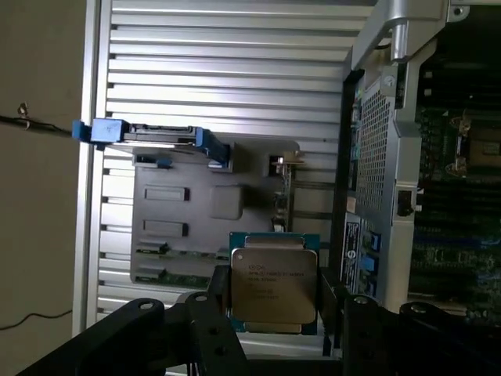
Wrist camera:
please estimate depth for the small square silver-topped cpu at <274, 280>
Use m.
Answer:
That's 0.14 m.
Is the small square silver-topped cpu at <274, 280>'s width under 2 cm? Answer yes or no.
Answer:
No
